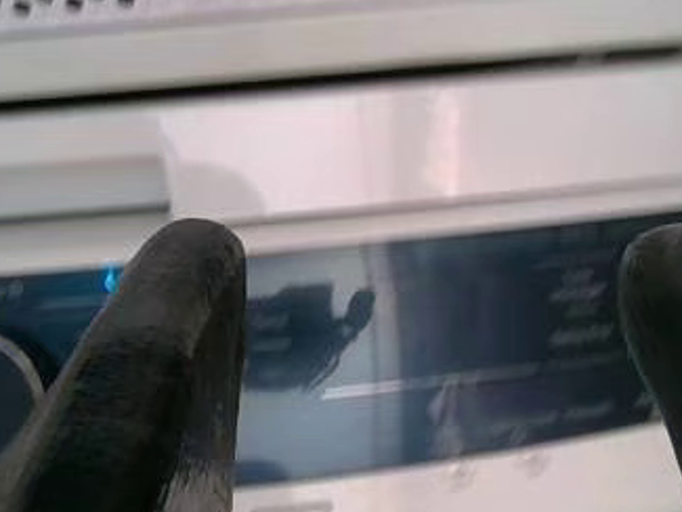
Prompt: Need depth of the surface at (x=527, y=30) from the camera. Report lengths in mm.
Response: 285

Prompt: distance camera the surface at (x=603, y=95)
Report lengths in mm.
Response: 299

Prompt: Give me the depth of the surface at (x=236, y=3). Report lengths in mm.
Response: 276

